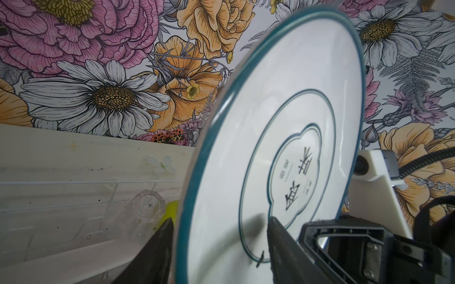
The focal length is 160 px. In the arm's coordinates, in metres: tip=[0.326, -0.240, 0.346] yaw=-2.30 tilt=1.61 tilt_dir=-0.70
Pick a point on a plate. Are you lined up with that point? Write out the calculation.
Plate: at (272, 165)
Going straight down, the gripper lands at: (220, 228)
Gap right in the picture ≈ 0.004 m
Gap up in the picture ≈ 0.013 m
Picture right, in the arm's axes = (cos(yaw), sin(yaw)) = (cos(-2.30), sin(-2.30)) = (-0.666, -0.746)
Picture up, in the arm's axes = (-sin(yaw), cos(yaw)) = (0.746, -0.666)
Move = gap right * picture right + gap up * picture up = 0.004 * (-0.666, -0.746) + 0.013 * (0.746, -0.666) = (0.007, -0.012) m
Goal = tip + move = (0.326, -0.240) + (0.007, -0.012) = (0.333, -0.252) m
Length of the move = sqrt(0.007^2 + (-0.012)^2) = 0.014 m
Lined up (within 0.02 m)? 0.014 < 0.02, so yes
